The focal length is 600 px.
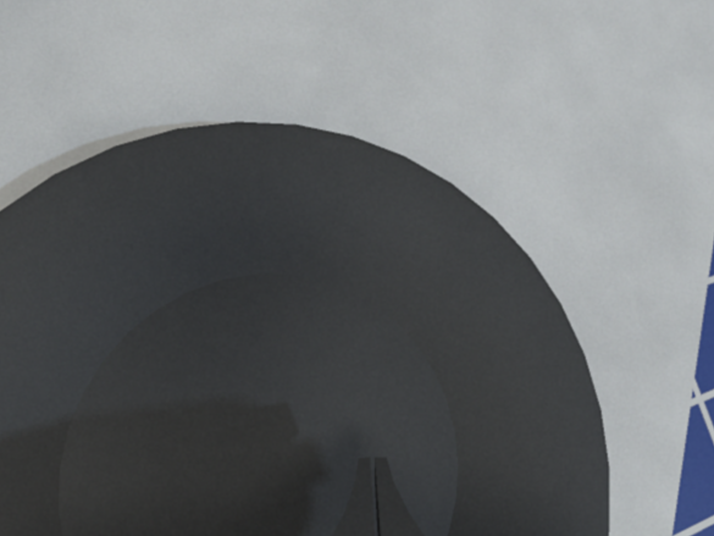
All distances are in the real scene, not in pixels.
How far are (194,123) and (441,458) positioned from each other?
12.1cm

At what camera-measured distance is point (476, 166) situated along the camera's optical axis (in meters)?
0.199

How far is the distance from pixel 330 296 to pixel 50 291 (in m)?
0.072

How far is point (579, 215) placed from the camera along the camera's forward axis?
0.204m

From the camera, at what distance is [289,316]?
17.0 centimetres

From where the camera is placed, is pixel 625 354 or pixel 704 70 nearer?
pixel 625 354

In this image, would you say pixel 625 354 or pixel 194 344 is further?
pixel 625 354

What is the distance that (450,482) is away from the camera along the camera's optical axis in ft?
0.561

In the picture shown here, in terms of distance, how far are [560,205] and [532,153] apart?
0.067 feet

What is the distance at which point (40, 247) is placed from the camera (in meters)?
0.149

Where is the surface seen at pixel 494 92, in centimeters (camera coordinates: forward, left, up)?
(20.7, -4.8, 6.1)

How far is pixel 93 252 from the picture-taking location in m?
0.154

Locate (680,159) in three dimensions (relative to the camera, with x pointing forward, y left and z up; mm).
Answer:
(220, -119, 40)

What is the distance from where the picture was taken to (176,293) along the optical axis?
0.164m

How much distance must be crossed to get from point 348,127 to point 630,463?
5.45 inches

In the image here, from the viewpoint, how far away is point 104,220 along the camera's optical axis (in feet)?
0.508

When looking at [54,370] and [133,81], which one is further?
[133,81]
